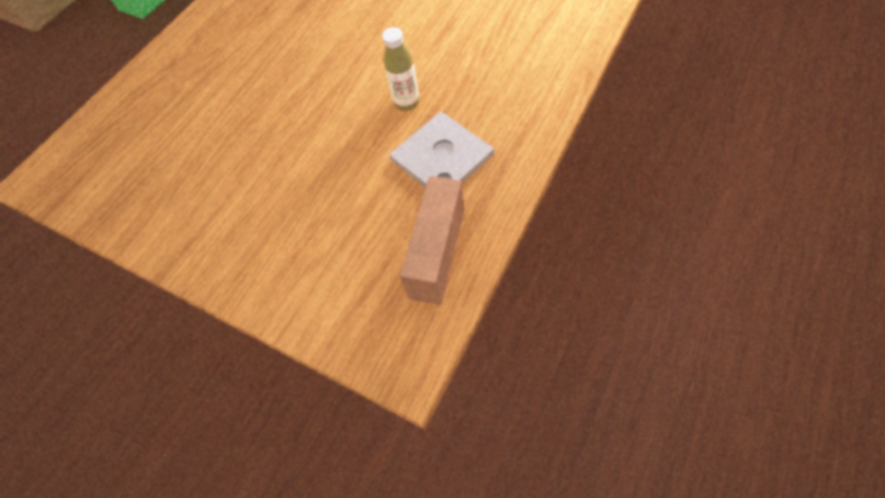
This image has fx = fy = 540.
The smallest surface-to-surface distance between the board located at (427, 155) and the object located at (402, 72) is 52 mm.
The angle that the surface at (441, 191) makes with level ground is 0 deg.
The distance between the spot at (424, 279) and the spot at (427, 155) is 256 mm.
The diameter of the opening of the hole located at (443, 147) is 35 mm.
